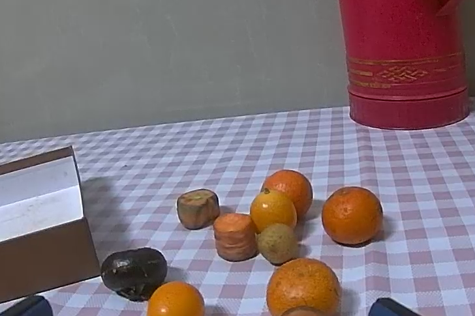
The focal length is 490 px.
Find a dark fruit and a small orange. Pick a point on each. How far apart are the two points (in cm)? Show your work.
Dark fruit: at (131, 274), depth: about 29.0 cm
Small orange: at (352, 212), depth: about 30.4 cm
Difference across the image: about 14.4 cm
Depth difference = 30.4 - 29.0 = 1.4 cm
Distance = sqrt(difference across the image^2 + depth difference^2) = sqrt(14.4^2 + 1.4^2) = 14.5 cm
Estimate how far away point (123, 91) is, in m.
0.747
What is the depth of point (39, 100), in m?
0.794
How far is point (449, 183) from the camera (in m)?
0.371
